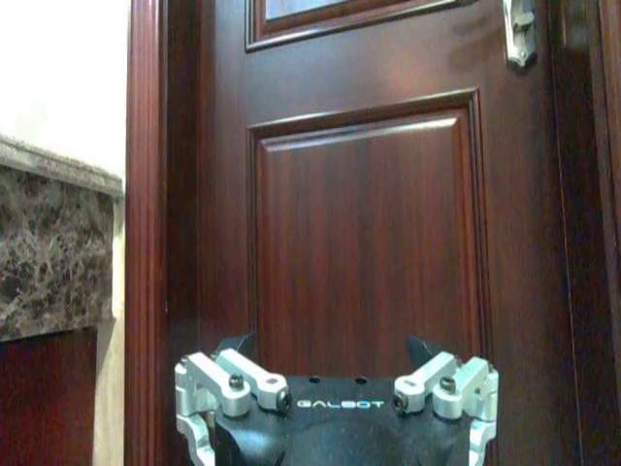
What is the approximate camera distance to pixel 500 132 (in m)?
0.552

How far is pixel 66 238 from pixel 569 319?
825 millimetres

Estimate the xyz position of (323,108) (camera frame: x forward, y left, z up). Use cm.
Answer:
(63.3, -1.6, 19.2)

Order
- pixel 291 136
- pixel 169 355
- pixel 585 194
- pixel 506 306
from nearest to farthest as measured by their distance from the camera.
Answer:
pixel 585 194 → pixel 506 306 → pixel 169 355 → pixel 291 136

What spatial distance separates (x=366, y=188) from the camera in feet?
1.983

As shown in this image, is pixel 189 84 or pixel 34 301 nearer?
pixel 34 301

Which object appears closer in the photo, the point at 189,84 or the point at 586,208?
the point at 586,208

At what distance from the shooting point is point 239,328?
0.645m

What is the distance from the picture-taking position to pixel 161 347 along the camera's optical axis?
1.855 feet

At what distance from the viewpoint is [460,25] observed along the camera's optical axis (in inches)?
22.83

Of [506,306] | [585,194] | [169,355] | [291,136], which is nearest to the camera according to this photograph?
[585,194]

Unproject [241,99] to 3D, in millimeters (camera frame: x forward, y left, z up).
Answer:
(676, 160, 220)

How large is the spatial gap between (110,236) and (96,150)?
128mm

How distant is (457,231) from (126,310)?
611 millimetres

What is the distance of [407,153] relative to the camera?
59.1cm

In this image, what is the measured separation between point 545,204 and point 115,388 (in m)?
0.813

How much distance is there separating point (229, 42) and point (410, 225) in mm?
491

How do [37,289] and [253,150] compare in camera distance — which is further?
[253,150]

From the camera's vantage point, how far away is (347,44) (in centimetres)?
63.0

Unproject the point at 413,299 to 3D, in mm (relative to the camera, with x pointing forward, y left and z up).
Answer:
(573, -179, -87)

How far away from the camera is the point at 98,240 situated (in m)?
0.560

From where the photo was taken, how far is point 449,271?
560 mm

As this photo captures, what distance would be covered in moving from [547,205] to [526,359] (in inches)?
7.78
